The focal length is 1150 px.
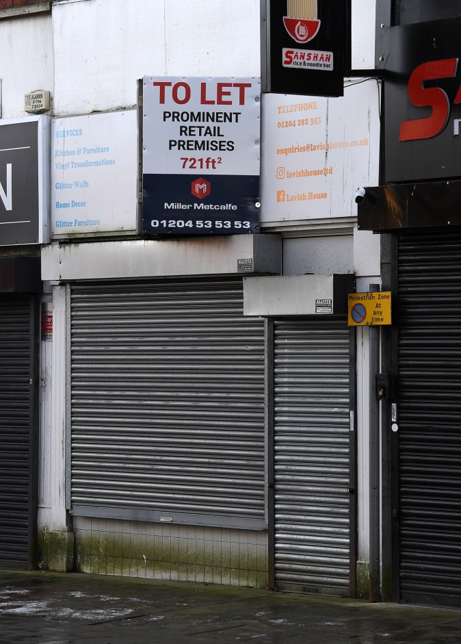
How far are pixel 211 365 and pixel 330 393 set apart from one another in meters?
1.48

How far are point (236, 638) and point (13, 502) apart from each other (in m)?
5.10

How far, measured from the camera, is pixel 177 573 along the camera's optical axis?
1246 centimetres

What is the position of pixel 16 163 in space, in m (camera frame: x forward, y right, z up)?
(13.67, -2.54, 1.87)

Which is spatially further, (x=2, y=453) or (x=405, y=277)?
(x=2, y=453)

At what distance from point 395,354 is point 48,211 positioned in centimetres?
477

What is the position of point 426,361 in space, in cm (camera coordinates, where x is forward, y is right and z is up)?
(1074, 182, -37)

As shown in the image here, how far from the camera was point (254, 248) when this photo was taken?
11734 millimetres

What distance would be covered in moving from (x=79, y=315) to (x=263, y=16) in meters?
4.36

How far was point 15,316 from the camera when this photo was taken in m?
13.8

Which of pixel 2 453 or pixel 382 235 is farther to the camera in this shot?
pixel 2 453

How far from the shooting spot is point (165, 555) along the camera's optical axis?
1259 centimetres

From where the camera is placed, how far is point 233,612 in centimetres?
1049

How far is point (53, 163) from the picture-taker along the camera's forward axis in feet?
44.2

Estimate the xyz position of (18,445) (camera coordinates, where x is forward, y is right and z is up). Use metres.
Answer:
(13.67, -2.51, -1.47)

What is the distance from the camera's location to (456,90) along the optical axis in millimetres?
10459

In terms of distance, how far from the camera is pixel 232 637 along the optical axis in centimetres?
938

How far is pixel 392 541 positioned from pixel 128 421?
3.46 metres

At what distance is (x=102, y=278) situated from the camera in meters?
12.9

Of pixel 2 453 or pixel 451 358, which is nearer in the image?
pixel 451 358

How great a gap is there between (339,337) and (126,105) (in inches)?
147
